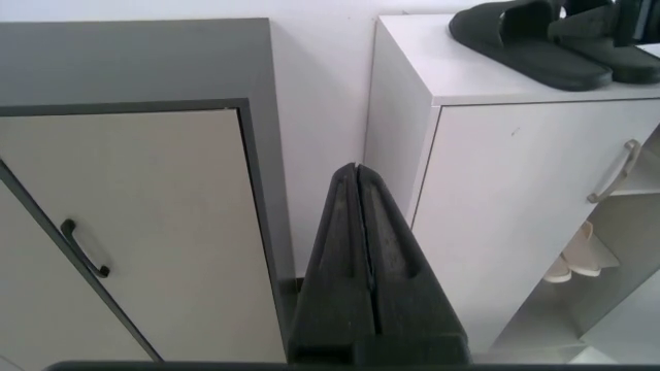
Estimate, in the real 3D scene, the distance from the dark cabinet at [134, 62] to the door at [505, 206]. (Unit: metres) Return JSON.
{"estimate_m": 0.439}

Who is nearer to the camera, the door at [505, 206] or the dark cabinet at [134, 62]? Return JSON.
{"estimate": "dark cabinet"}

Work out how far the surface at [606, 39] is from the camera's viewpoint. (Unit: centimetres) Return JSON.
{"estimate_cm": 33.5}

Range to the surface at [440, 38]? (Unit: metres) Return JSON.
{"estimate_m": 0.405}

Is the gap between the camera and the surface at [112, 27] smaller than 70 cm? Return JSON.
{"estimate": true}

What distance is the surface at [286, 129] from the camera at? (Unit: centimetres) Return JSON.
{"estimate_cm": 61.1}

